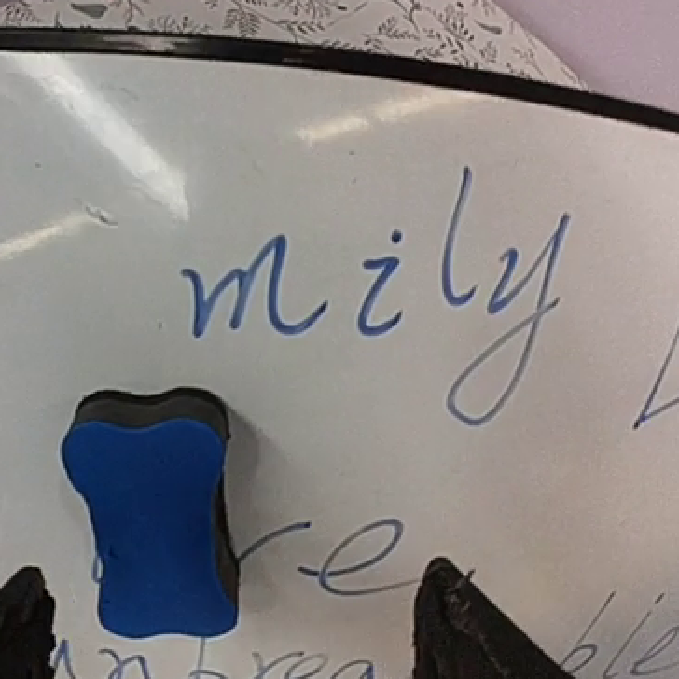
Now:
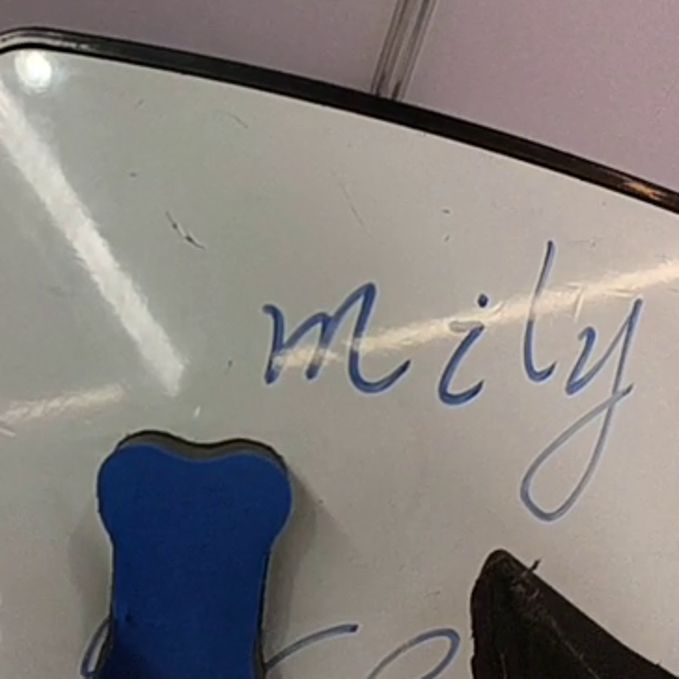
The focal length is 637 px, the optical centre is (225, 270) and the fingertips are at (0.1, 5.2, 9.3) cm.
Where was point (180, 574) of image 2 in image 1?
[144, 517]
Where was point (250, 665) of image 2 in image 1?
[216, 577]
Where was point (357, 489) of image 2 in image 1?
[292, 416]
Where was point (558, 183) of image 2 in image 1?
[472, 105]
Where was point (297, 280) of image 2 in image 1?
[210, 242]
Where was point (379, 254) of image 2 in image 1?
[287, 206]
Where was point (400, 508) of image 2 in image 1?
[334, 427]
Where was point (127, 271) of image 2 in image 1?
[53, 257]
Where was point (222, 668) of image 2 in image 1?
[192, 585]
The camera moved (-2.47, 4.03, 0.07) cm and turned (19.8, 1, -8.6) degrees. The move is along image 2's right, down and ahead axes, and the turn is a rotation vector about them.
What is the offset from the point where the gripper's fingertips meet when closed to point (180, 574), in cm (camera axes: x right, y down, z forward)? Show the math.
In image 1: (144, 517)
Lens distortion: large, but it mostly cancels out here
With the camera's turn undone = (144, 517) rotated by (-19.8, -1, 8.6) degrees = (49, 803)
Shift in y = 803 - 574 = 229 px
Pixels from centre = 803 - 270 = 533 px
Depth = (focal length * move down - pixels from centre * move ahead) / shift = (637 * 4.03 - 533 * 0.07) / 229 = (2567.11 - 37.31) / 229 = 2529.8 / 229 = 11.0 cm
Right of the camera ~ -0.8 cm
Down from the camera ~ 5.7 cm
From the fingertips = (right, down, depth) - fingertips = (-0.8, 5.7, 11.0) - (0.1, 5.2, 9.3) = (-0.9, 0.5, 1.7) cm
Between the fingers? maybe
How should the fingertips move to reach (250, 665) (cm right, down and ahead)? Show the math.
In image 1: (216, 577)
Lens distortion: large, but it mostly cancels out here
With the camera's turn undone = (216, 577) rotated by (-19.8, -1, 8.6) degrees = (122, 911)
Shift in y = 911 - 665 = 246 px
Pixels from centre = 911 - 270 = 641 px
Depth = (focal length * move down - pixels from centre * move ahead) / shift = (637 * 4.03 - 641 * 0.07) / 246 = (2567.11 - 44.87) / 246 = 2522.24 / 246 = 10.3 cm
Right of the camera ~ 0.5 cm
Down from the camera ~ 7.3 cm
From the fingertips = (right, down, depth) - fingertips = (0.5, 7.3, 10.3) - (0.1, 5.2, 9.3) = (0.4, 2.1, 1.0) cm
Between the fingers? no
